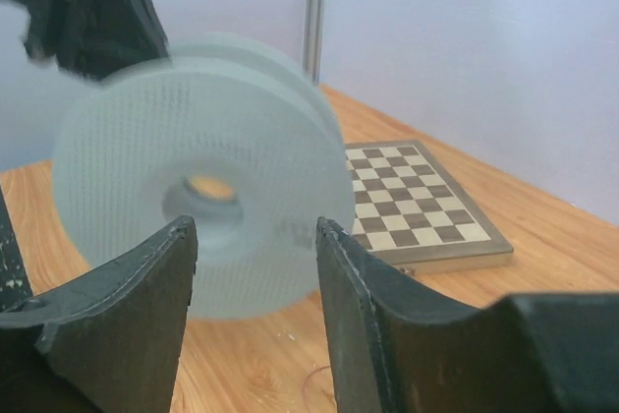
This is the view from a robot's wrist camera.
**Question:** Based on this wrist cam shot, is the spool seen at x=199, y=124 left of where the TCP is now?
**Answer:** Yes.

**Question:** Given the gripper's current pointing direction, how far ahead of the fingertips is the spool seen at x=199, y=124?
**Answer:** 9.1 cm.

